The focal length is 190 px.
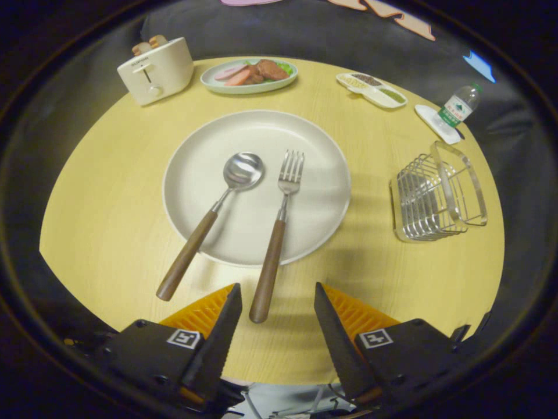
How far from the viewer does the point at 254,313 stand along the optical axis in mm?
124

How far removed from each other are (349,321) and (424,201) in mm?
162

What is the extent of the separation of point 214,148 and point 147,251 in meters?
0.178

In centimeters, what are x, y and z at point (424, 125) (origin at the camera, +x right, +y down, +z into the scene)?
(33.9, -23.3, 30.9)

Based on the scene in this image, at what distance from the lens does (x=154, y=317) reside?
0.533 ft

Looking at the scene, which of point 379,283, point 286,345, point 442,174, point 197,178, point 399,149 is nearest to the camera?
point 442,174

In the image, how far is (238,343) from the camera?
159mm

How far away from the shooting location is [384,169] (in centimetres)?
24.7

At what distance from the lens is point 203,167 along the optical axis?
0.227 meters

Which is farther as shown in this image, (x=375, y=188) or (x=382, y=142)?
(x=382, y=142)

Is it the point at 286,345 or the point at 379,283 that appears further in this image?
the point at 379,283

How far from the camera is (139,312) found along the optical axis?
162 millimetres

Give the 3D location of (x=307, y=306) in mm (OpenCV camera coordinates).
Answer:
(30, 119, 178)

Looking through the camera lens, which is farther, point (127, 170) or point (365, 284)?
point (127, 170)

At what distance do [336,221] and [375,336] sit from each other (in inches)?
5.42

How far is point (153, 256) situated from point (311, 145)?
0.261m

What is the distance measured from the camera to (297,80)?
0.333 m

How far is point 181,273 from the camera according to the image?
0.136 meters

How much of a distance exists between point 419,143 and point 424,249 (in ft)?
0.792

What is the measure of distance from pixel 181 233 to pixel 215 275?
0.064 metres

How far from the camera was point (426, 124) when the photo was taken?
0.314 meters

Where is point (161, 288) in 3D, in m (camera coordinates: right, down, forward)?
(-0.097, 0.072, 0.121)

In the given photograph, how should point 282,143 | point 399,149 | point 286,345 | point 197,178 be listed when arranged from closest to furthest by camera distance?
1. point 286,345
2. point 197,178
3. point 282,143
4. point 399,149
